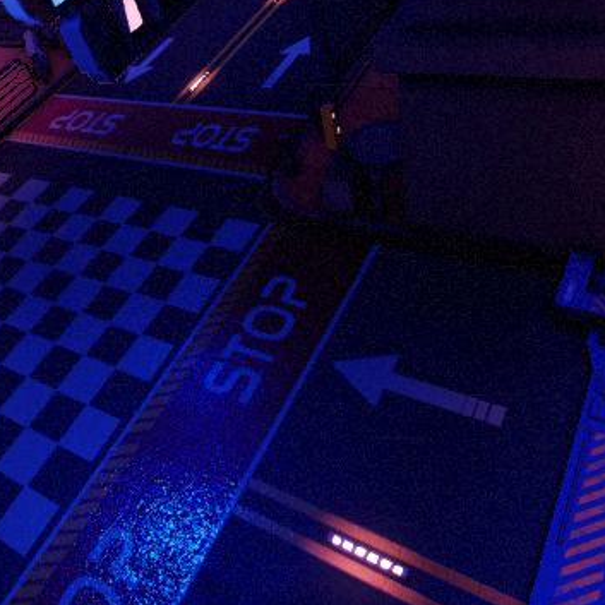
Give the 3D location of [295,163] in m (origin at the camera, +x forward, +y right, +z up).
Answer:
(13.24, -0.22, 3.24)

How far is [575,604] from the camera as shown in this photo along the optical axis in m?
6.94

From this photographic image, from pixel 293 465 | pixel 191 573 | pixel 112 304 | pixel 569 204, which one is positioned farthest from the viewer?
pixel 112 304

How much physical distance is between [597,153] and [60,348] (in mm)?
10416

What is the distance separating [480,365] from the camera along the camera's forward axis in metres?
9.42

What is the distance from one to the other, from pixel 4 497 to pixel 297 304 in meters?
6.55

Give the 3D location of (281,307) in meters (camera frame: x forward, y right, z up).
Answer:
(11.03, -0.45, -0.14)

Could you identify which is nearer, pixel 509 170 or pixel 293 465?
pixel 293 465

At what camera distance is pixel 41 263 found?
1342 centimetres

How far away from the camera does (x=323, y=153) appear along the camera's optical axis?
13.8 metres

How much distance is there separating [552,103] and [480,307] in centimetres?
346

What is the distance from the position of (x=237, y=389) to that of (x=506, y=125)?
20.2ft

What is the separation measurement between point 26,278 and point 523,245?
36.8 ft

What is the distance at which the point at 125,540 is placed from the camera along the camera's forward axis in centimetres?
841

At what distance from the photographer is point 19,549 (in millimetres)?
8590

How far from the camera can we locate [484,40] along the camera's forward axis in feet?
26.1

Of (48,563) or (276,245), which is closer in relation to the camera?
(48,563)

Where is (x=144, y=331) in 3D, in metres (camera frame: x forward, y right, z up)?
(11.28, -3.35, -0.64)

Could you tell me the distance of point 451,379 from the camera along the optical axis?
9.35 metres

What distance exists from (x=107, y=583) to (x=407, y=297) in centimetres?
716

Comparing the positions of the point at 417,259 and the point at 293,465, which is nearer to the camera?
the point at 293,465

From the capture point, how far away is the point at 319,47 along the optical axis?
32.2 feet

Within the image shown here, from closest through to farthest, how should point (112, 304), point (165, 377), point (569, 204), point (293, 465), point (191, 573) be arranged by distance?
point (191, 573)
point (293, 465)
point (569, 204)
point (165, 377)
point (112, 304)
